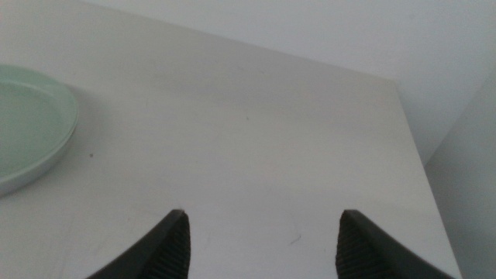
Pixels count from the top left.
TCP to the mint green bowl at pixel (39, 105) along tool axis: 27.5cm
end effector lateral offset to the mint green bowl: left 23.7cm
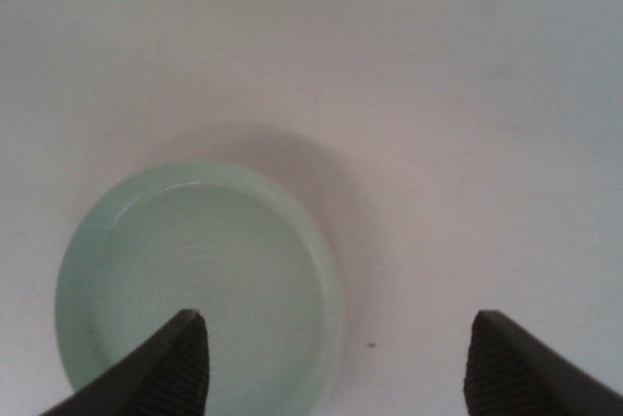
TCP to the mint green bowl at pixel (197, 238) along tool axis: 20.3cm
end effector lateral offset to the mint green bowl: left 7.7cm
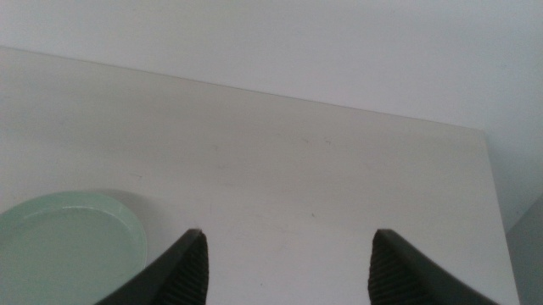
TCP to the mint green bowl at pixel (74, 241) along tool axis: 27.4cm
end effector lateral offset to the mint green bowl: left 23.1cm
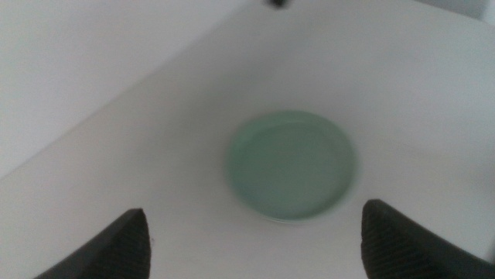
TCP to the mint green bowl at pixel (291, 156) along tool axis: 38.1cm
end effector lateral offset to the mint green bowl: right 6.3cm
